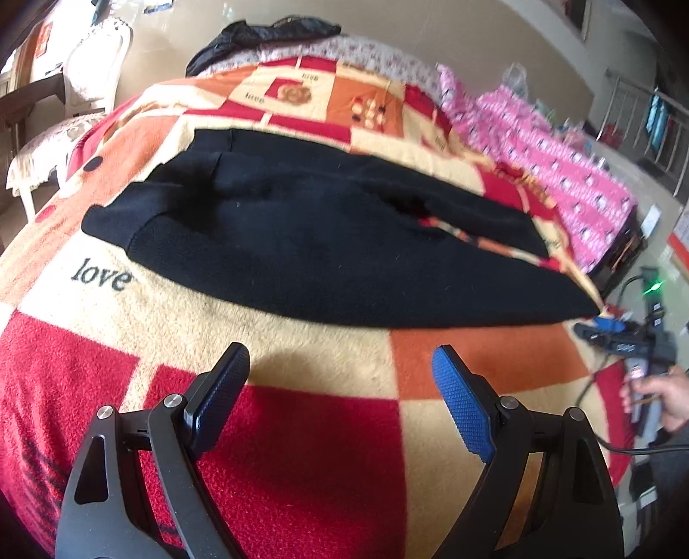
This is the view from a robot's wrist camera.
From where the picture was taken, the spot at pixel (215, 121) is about 296 mm away.
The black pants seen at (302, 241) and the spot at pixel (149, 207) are 109 mm apart.
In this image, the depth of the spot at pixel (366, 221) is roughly 221 mm.
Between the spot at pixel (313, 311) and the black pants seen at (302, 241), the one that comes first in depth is the spot at pixel (313, 311).
